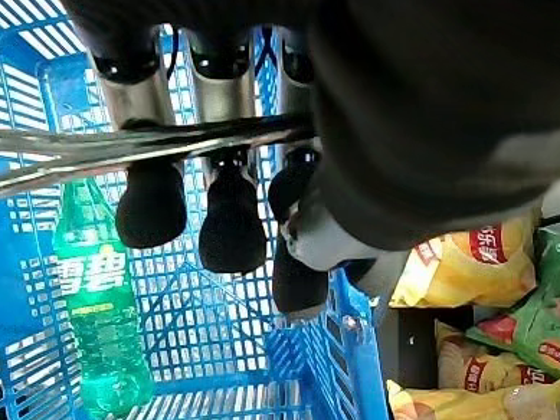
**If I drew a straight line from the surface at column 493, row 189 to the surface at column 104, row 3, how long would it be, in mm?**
66 mm

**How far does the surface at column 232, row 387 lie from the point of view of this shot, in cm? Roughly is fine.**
42 cm

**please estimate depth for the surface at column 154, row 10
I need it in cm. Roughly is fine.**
8 cm

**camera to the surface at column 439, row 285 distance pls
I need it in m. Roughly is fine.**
0.59 m

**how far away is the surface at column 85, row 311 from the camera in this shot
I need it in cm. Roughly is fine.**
32 cm

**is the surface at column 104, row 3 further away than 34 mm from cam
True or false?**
true

